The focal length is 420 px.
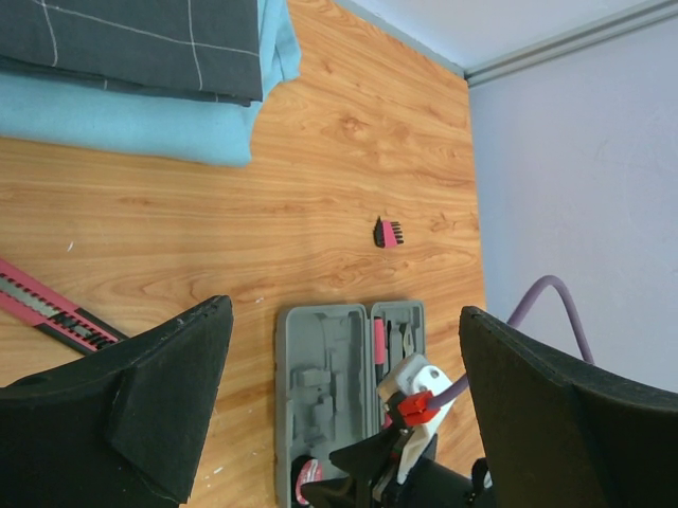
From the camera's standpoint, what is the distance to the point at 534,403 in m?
0.09

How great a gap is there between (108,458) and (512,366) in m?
0.09

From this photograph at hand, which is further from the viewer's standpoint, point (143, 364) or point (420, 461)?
point (420, 461)

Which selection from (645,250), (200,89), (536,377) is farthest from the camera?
(645,250)

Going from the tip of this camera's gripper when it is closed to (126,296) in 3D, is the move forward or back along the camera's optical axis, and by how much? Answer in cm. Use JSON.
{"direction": "forward", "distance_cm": 15.9}

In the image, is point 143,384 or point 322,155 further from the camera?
point 322,155

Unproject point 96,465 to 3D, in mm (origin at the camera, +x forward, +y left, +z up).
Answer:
(72, 44, -37)

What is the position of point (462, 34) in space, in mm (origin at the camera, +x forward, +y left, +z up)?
(685, -195, 373)

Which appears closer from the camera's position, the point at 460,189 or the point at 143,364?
the point at 143,364

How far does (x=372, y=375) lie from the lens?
0.49 m

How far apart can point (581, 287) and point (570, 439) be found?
0.77m

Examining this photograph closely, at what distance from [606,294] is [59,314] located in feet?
2.57

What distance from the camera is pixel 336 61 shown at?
19.92 inches

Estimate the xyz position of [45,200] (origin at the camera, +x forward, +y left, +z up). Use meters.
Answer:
(0.273, 0.201, 0.038)

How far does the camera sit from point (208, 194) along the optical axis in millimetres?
365

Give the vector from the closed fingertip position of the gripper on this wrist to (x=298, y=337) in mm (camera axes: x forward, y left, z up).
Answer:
(274, 48, -63)

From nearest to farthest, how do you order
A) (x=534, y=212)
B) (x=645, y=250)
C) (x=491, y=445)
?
(x=491, y=445) < (x=645, y=250) < (x=534, y=212)

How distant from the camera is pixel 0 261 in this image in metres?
0.25

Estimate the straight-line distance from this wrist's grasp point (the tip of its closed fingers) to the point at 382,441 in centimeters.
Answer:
21.3

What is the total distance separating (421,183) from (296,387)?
37.3 centimetres

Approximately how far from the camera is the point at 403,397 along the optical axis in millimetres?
284

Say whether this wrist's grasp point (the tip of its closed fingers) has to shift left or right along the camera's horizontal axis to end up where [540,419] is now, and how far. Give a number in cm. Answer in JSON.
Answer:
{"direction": "right", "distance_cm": 4.1}

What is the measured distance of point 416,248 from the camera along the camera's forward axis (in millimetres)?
618

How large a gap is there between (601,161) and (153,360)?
2.644 ft

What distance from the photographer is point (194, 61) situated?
0.31 meters

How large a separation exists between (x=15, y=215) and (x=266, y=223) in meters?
0.20

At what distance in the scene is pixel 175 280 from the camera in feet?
1.11
